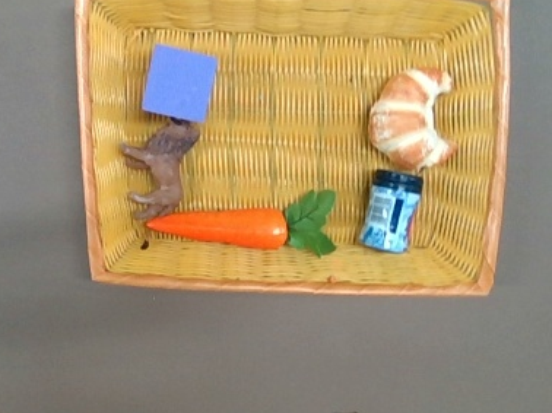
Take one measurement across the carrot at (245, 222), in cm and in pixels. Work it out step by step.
Actual size ≈ 18.2 cm
Opposite edges: (146, 222), (324, 222)
Apparent size = 324 - 146 = 178 px
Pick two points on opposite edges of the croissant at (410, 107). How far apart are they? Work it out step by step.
Actual size ≈ 9.5 cm
Opposite edges: (408, 70), (415, 169)
Apparent size = √((415 - 408)² + (169 - 70)²) = 99 px
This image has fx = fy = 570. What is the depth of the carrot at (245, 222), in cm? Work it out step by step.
Distance from the camera = focal length × actual size / apparent size = 570 × 18.2 / 178 = 58.3 cm
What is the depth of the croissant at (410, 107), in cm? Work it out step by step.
Distance from the camera = focal length × actual size / apparent size = 570 × 9.5 / 99 = 54.7 cm
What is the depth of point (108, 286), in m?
0.620
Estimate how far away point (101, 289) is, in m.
0.621
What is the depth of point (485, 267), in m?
0.546
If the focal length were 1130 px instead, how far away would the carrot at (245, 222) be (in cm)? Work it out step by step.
Distance from the camera = focal length × actual size / apparent size = 1130 × 18.2 / 178 = 115.5 cm
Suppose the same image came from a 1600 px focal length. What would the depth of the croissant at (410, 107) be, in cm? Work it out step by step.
Distance from the camera = focal length × actual size / apparent size = 1600 × 9.5 / 99 = 153.5 cm
